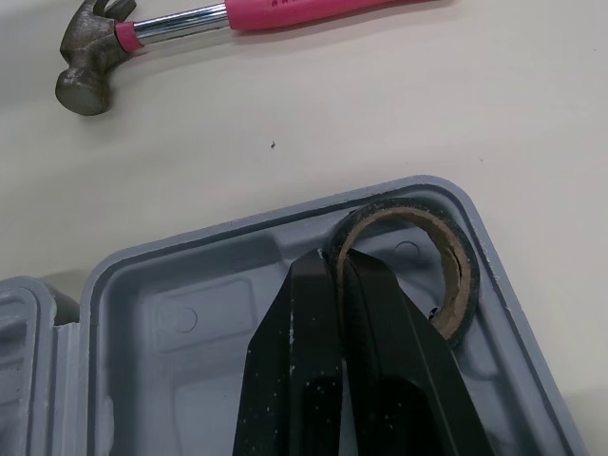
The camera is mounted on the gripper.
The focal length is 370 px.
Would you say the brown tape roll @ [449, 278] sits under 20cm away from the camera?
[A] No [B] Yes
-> B
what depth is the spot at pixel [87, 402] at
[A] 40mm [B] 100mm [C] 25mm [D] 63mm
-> B
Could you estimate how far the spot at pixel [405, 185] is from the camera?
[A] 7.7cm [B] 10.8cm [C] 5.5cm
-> B
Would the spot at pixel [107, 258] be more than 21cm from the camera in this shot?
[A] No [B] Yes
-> A
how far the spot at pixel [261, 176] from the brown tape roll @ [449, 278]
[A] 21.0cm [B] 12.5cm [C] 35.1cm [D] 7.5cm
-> D
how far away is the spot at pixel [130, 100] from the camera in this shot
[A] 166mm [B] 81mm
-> A
